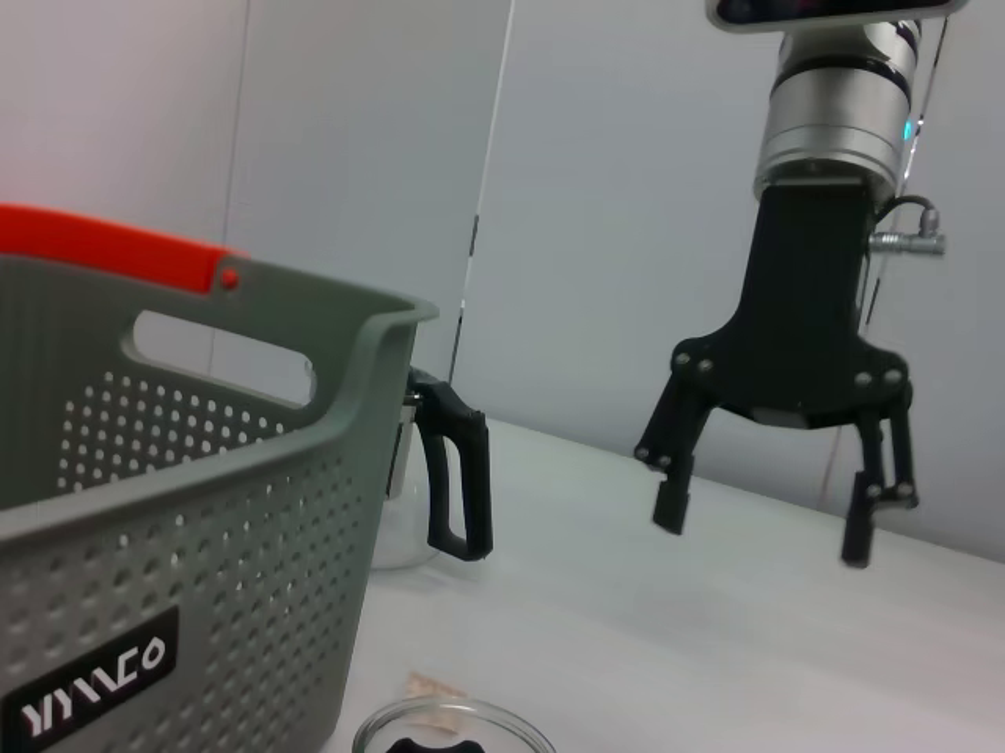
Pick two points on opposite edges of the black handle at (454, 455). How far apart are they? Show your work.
Actual size ≈ 10.9 cm
Edges: (445, 382), (467, 560)
Apparent size = √((467 − 445)² + (560 − 382)²) = 179 px
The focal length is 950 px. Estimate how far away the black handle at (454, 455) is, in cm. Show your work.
Distance from the camera = focal length × actual size / apparent size = 950 × 10.9 / 179 = 57.8 cm
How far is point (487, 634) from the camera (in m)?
0.533
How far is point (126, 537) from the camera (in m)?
0.249
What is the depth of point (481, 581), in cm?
60.1
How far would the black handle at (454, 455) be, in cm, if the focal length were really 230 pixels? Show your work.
Distance from the camera = focal length × actual size / apparent size = 230 × 10.9 / 179 = 14.0 cm
